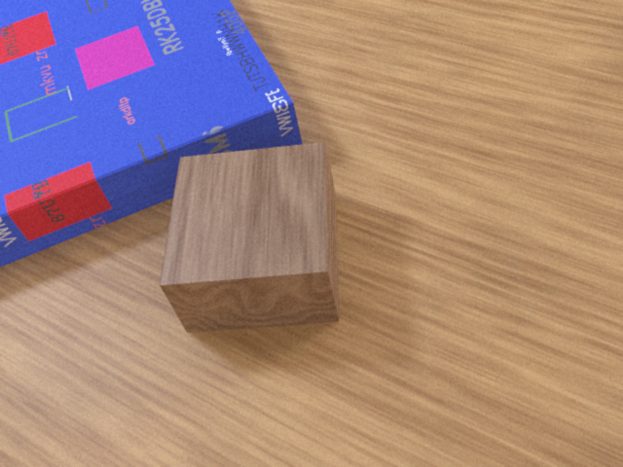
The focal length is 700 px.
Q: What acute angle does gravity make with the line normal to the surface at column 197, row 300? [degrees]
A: 90 deg
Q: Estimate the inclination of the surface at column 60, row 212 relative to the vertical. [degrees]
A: 0 deg
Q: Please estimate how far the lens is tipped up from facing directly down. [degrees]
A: 39 deg
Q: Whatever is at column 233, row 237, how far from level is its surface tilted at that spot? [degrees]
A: 0 deg
